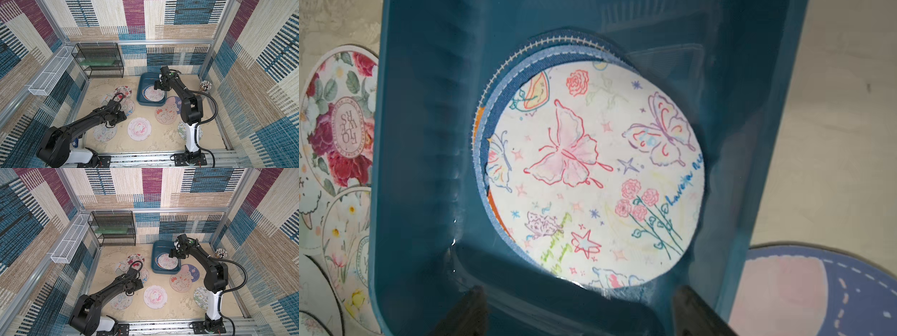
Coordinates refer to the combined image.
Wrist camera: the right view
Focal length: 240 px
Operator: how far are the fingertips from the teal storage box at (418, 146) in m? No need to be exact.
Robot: The teal storage box at (418, 146) is 0.19 meters away.
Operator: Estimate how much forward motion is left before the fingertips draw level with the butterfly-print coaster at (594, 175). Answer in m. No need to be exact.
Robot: Around 0.12 meters forward.
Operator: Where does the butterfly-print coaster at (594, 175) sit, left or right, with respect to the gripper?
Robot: Pretty sure it's right.
